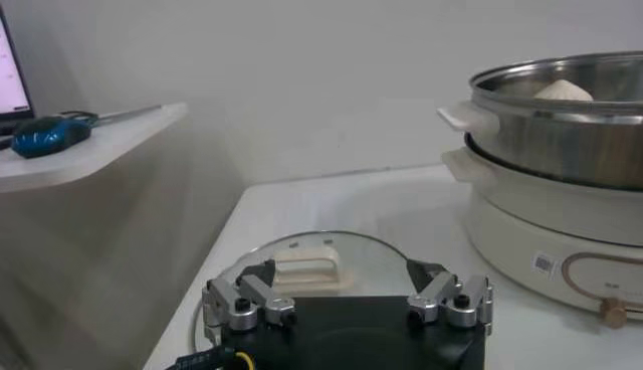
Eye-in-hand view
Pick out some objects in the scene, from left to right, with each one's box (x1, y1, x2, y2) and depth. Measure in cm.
blue computer mouse: [11, 117, 92, 158]; 36.2 cm
glass pot lid: [192, 231, 416, 351]; 38.9 cm
metal steamer pot: [438, 51, 643, 191]; 26.3 cm
white electric cooker: [442, 142, 643, 328]; 30.4 cm

